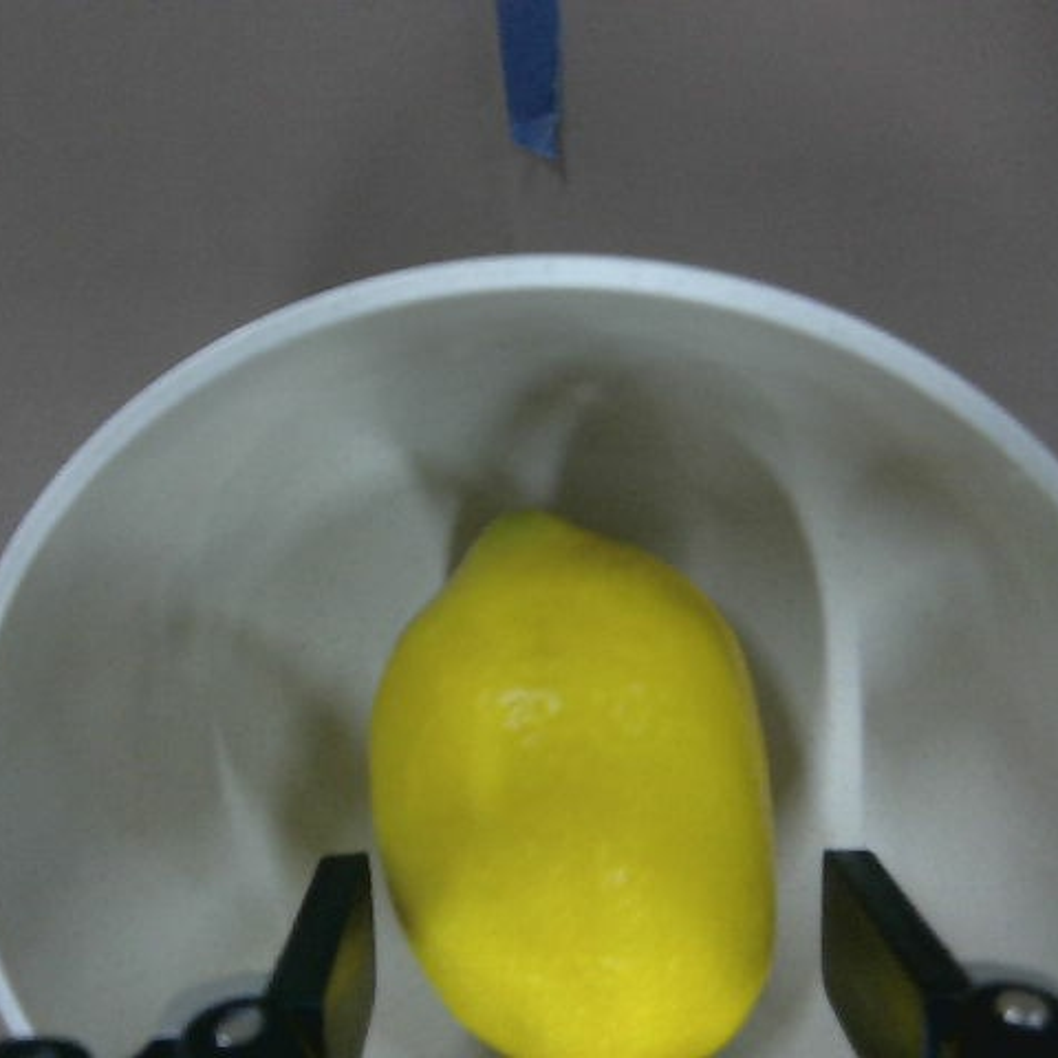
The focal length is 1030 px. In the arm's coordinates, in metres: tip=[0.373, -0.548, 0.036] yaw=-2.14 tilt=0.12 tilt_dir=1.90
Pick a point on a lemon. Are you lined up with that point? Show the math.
Lemon: at (569, 794)
Where the gripper would land: (593, 898)
Offset right in the image ≈ -0.003 m
Offset up in the image ≈ 0.028 m
Image right, in the arm's axes = (cos(yaw), sin(yaw)) = (cos(-2.14), sin(-2.14)) = (-0.539, -0.842)
Image up, in the arm's axes = (-sin(yaw), cos(yaw)) = (0.842, -0.539)
Move = offset right · image right + offset up · image up = -0.003 · (-0.539, -0.842) + 0.028 · (0.842, -0.539) = (0.025, -0.013) m
Goal = tip + move = (0.373, -0.548) + (0.025, -0.013) = (0.398, -0.561) m
Length of the move = √(0.025² + (-0.013)²) = 0.028 m
Lined up (within 0.02 m)? 0.028 ≥ 0.02, so no
